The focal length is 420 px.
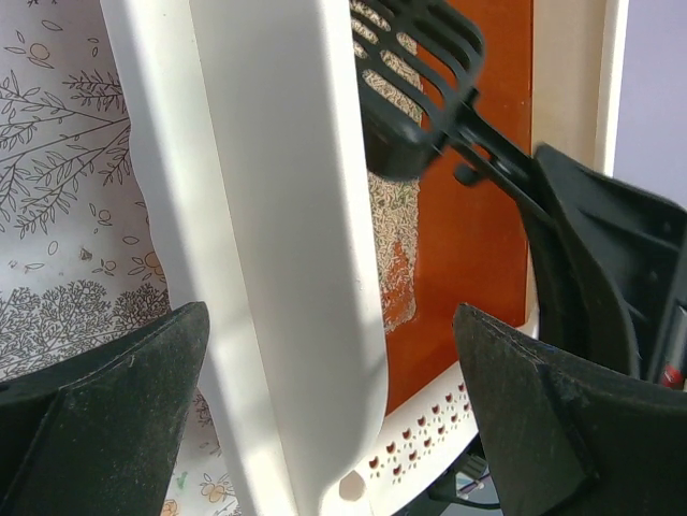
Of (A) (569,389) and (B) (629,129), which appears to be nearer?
(A) (569,389)

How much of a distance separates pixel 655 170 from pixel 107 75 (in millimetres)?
630

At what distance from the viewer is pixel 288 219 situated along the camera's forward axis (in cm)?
13.1

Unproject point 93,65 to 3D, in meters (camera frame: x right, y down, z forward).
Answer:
(-0.125, -0.102, 0.216)

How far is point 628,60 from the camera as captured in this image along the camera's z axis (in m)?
0.522

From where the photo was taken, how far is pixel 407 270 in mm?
404

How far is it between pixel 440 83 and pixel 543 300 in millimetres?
124

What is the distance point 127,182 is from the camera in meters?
0.236

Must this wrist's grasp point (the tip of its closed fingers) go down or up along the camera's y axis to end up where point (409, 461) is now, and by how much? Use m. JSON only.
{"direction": "down", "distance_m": 0.108}

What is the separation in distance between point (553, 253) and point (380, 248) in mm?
168

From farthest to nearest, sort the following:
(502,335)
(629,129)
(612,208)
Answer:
(629,129) > (612,208) > (502,335)

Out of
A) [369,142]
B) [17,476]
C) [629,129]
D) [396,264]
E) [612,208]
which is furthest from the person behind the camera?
[629,129]

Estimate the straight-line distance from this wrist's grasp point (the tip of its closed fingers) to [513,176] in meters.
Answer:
0.129

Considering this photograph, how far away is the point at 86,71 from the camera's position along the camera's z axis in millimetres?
214

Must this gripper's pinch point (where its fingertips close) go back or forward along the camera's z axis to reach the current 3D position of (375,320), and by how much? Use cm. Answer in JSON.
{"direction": "back", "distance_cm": 2.0}

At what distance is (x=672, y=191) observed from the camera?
21.23 inches

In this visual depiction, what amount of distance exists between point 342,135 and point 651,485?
95 millimetres

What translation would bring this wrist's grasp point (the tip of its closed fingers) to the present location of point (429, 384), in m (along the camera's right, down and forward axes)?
(0.071, 0.071, 0.158)

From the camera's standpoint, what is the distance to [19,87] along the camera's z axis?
0.198 m

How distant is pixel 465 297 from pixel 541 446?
1.071ft

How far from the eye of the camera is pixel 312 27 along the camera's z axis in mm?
106

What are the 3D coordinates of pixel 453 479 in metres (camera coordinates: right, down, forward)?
(0.155, 0.285, 0.546)

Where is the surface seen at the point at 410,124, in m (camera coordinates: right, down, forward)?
(0.032, -0.059, 0.180)

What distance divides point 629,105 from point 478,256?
14.03 inches

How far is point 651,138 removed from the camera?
0.536 metres

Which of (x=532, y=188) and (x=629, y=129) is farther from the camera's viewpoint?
(x=629, y=129)

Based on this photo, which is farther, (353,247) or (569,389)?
(353,247)
